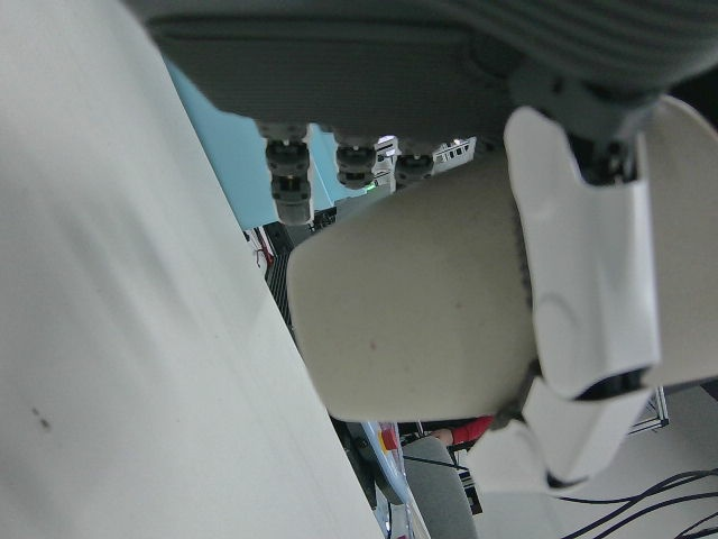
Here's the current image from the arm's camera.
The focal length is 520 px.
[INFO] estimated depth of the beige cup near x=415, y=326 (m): 0.104
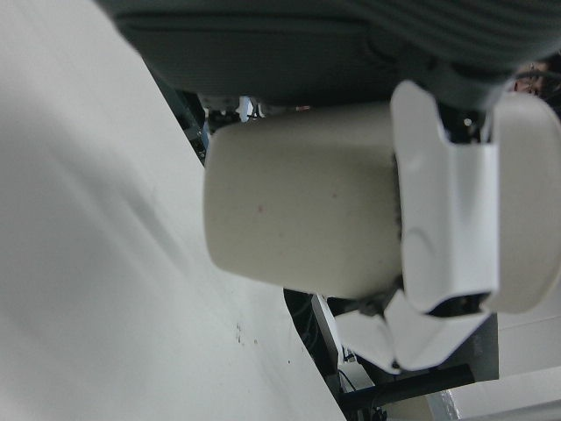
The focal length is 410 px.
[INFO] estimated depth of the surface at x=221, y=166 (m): 0.118
